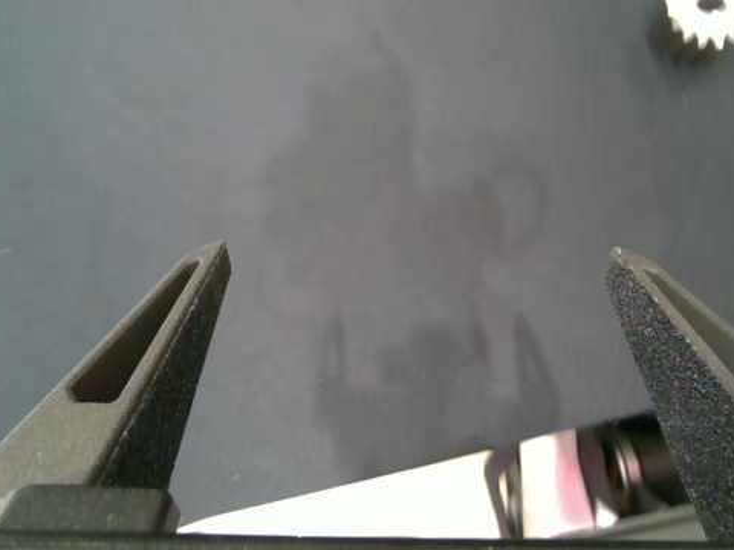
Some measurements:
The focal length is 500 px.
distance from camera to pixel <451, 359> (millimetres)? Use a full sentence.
The distance from the camera to pixel <451, 359> is 275 millimetres.

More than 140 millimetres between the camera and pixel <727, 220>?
Yes

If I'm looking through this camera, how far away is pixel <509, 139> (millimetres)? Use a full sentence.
From where the picture was taken, pixel <509, 139> is about 277 millimetres away.

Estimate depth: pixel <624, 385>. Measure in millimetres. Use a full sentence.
From the lens, pixel <624, 385> is about 263 millimetres away.

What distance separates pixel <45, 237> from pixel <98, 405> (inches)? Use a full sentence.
Pixel <45, 237> and pixel <98, 405> are 11 inches apart.

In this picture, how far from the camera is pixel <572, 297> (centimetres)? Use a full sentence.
The depth of pixel <572, 297> is 27 centimetres.

